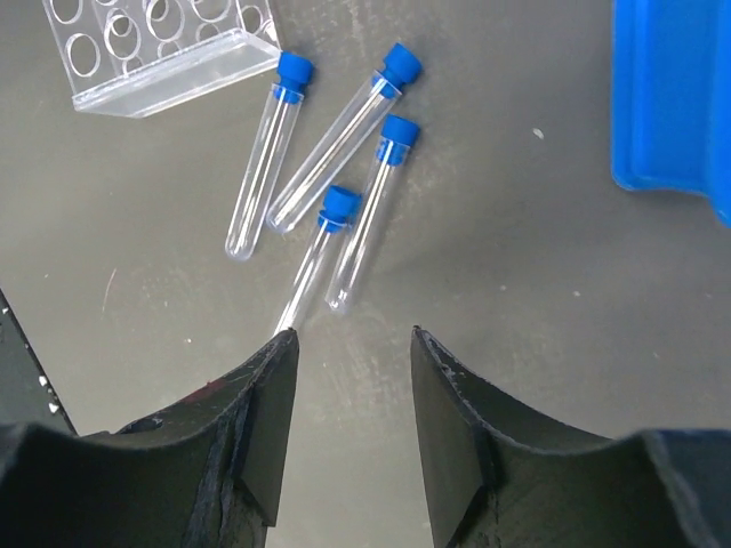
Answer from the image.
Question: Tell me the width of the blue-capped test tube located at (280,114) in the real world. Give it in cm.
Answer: about 1.3cm

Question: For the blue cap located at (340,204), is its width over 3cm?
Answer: no

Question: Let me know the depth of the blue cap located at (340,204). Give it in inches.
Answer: about 7.1in

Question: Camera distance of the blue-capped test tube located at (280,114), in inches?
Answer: about 7.2in

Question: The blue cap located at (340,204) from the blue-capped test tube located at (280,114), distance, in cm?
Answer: about 4.5cm

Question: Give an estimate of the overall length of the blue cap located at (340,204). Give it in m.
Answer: about 0.019m

